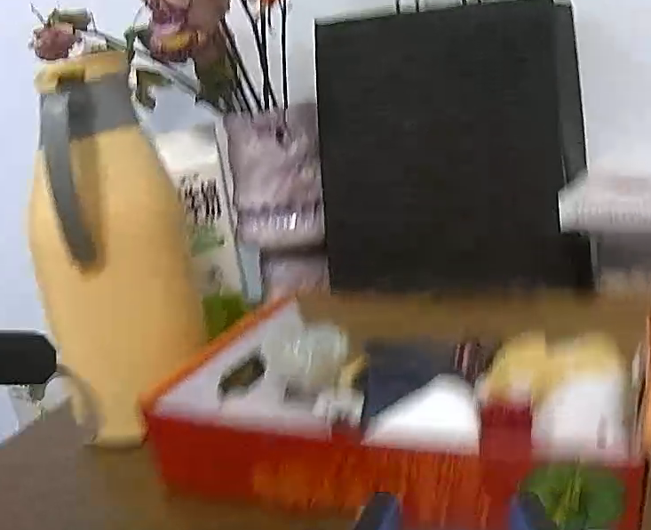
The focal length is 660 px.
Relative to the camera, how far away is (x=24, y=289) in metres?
1.226

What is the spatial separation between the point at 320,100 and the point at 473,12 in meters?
0.180

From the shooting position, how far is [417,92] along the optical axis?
23.56 inches

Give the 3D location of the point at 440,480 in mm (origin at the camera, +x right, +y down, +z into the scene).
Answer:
(59, 115, 337)

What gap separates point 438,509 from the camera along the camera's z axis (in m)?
0.345

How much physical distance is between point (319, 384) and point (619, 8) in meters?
0.455

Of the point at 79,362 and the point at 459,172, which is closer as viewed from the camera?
the point at 79,362

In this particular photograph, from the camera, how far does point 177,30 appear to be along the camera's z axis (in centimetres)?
59.9

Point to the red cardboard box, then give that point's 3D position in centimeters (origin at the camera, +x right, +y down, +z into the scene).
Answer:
(390, 469), at (3.4, 11.1, 34.9)

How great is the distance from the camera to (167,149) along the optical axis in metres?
0.720

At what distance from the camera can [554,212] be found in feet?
1.807

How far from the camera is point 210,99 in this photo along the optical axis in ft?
2.315

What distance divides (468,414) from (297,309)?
0.241 meters

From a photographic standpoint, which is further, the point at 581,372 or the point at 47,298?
the point at 47,298

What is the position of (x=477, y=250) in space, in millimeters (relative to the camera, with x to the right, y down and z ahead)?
(140, -15, 605)

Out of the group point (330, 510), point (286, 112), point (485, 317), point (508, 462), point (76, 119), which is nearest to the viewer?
point (508, 462)

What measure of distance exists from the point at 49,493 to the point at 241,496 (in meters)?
0.176

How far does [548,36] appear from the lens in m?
0.512
